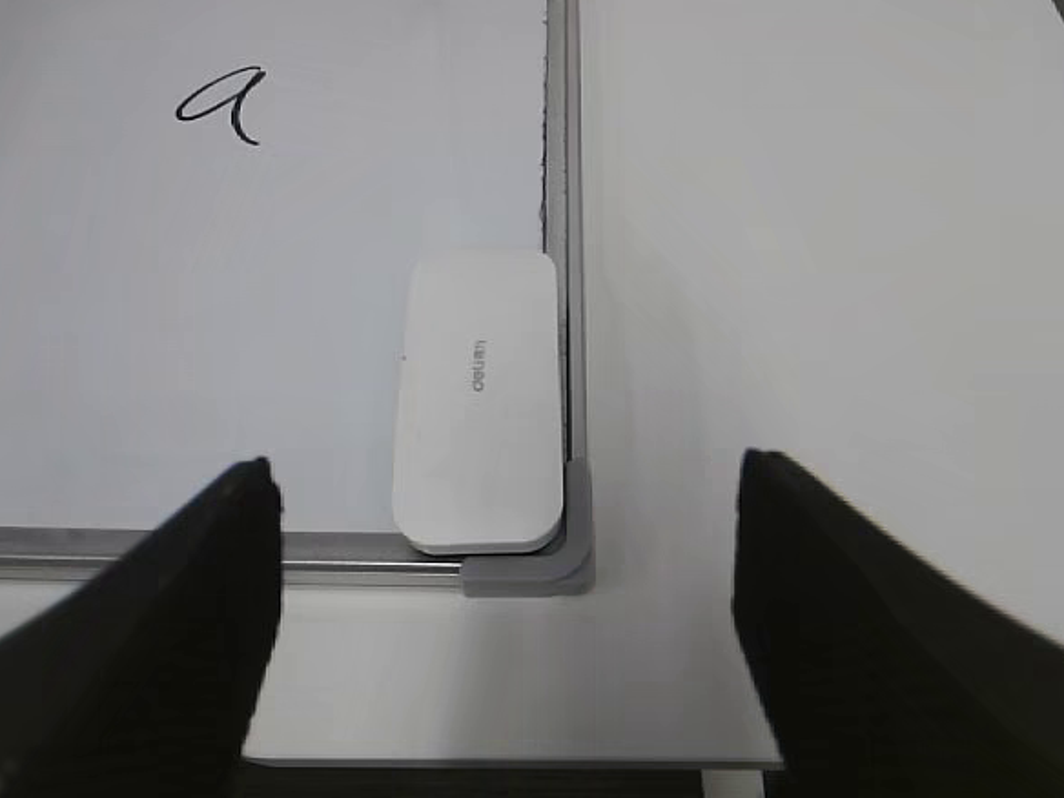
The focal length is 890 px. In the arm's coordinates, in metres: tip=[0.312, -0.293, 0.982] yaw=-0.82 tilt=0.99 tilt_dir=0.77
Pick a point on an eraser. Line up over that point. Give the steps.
Eraser: pixel (480, 403)
Spot straight below the gripper: (512, 739)
Gap right in the image ≈ -0.009 m
Gap up in the image ≈ 0.115 m
Image right, in the arm's axes = (cos(yaw), sin(yaw)) = (cos(-0.82), sin(-0.82)) = (0.682, -0.731)
Image up, in the arm's axes = (-sin(yaw), cos(yaw)) = (0.731, 0.682)
Move = gap right × image right + gap up × image up = -0.009 × (0.682, -0.731) + 0.115 × (0.731, 0.682) = (0.078, 0.085) m
Target = tip + move = (0.312, -0.293) + (0.078, 0.085) = (0.390, -0.208) m
Length of the move = √(0.078² + 0.085²) = 0.115 m
Lined up before moving (within 0.02 m)? 0.115 ≥ 0.02, so no
